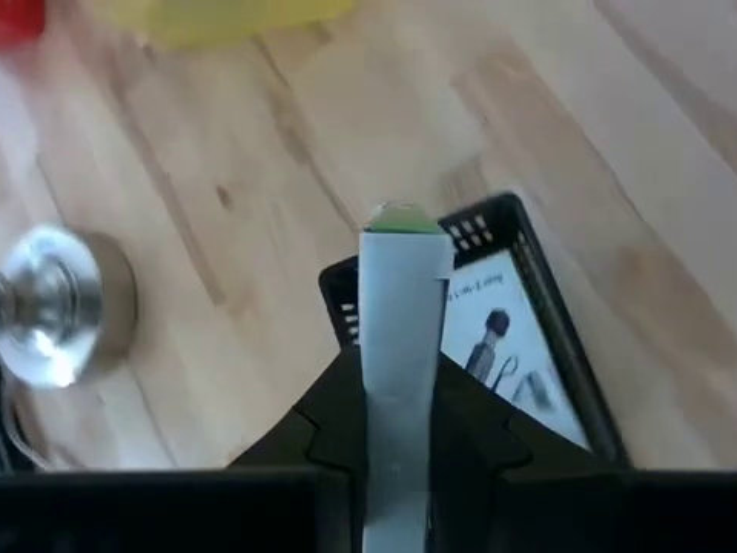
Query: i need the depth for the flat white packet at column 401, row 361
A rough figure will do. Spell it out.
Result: Eight centimetres
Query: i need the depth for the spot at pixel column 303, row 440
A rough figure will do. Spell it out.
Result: Six centimetres
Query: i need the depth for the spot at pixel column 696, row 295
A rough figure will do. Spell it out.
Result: Twenty-six centimetres
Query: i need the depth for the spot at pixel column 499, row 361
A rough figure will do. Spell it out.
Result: Twenty-seven centimetres
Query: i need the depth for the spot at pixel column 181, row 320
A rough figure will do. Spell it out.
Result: Thirty-seven centimetres
